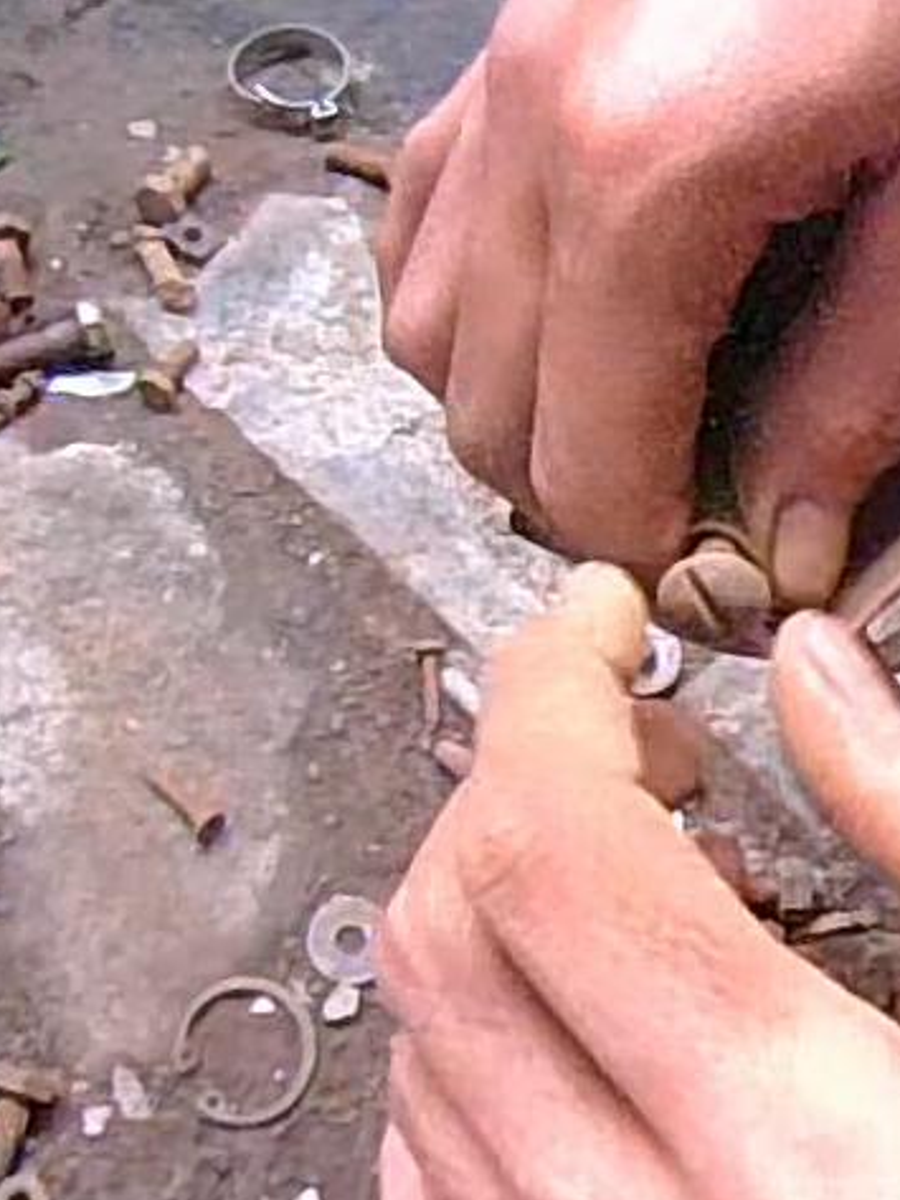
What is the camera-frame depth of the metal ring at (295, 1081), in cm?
32.2
